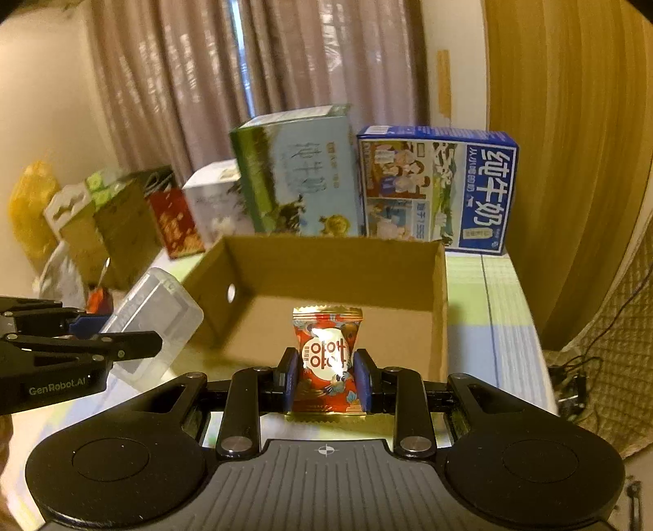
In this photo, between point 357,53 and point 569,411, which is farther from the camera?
point 357,53

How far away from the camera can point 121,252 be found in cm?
110.4

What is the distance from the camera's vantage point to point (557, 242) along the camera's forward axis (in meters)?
0.594

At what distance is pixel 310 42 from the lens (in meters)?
1.037

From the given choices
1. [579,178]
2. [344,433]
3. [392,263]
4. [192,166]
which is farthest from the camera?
[192,166]

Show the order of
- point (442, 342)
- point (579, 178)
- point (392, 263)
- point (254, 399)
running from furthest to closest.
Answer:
point (579, 178), point (392, 263), point (442, 342), point (254, 399)

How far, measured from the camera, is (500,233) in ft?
1.674

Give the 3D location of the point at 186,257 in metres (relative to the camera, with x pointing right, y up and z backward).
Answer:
(-0.340, 0.060, -0.677)

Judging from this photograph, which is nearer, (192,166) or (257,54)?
(257,54)

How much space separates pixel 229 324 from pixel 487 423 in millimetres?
482

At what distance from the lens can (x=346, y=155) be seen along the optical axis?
464 mm

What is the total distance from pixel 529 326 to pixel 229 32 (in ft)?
5.124

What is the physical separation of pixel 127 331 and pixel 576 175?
2.640ft

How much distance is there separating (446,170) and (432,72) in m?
0.791

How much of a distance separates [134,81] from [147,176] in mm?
615

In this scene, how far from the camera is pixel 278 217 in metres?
0.563

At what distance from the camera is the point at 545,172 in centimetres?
49.9

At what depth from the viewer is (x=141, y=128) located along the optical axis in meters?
1.422

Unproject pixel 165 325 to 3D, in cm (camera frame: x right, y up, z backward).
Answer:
(-12.1, -3.2, -20.4)

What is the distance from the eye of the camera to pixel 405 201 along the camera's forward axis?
0.535 metres

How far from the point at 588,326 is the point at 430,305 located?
63.4cm

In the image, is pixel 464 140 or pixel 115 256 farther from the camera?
pixel 115 256

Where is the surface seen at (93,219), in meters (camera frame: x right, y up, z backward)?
(-0.930, 0.248, -0.929)
